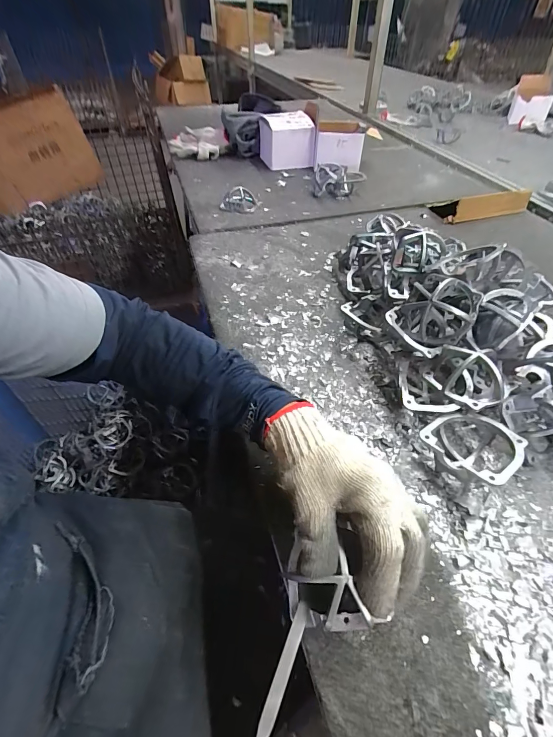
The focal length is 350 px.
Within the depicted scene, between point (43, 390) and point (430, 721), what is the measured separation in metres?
1.13

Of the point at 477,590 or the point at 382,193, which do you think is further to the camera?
the point at 382,193

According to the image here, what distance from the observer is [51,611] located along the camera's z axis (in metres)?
0.29

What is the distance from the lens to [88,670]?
0.28 meters

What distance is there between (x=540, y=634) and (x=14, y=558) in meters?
0.41

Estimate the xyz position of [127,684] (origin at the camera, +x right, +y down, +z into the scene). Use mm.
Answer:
(-134, 284, 315)

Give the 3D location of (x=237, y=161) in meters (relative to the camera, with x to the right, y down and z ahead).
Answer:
(-0.120, -0.639, 1.082)

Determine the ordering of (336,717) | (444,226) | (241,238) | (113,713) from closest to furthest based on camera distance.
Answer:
(336,717) → (113,713) → (241,238) → (444,226)

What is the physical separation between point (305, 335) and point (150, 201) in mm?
1986

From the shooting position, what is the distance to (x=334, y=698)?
0.26 m

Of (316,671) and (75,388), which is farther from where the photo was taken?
(75,388)

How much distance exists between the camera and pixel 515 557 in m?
0.32

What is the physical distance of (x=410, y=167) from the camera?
1.11m

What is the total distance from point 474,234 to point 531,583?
0.73 metres

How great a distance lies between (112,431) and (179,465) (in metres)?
0.22

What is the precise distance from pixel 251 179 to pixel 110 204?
1.26 metres

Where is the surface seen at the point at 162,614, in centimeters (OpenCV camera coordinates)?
(-11.8, 25.5, 36.3)

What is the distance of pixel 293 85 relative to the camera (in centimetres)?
201.6

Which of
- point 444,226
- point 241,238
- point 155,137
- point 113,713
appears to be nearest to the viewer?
point 113,713

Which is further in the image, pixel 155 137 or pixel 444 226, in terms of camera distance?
pixel 155 137

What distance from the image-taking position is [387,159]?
3.815ft

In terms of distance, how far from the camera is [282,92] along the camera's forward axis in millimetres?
2187

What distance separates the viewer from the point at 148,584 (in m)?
0.37
